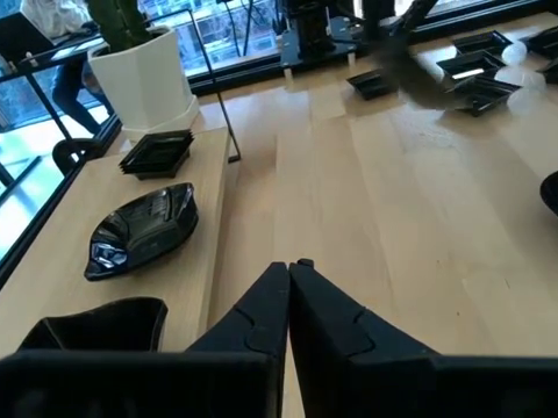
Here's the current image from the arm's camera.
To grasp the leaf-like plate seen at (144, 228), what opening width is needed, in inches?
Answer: Close to 3.6 in.
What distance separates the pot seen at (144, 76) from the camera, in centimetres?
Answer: Roughly 52.7 cm from the viewpoint.
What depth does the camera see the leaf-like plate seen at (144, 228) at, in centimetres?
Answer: I'd estimate 29.7 cm.
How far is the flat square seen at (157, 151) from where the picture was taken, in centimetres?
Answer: Estimated at 39.8 cm.
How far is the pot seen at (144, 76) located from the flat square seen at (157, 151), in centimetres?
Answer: ~18.9 cm
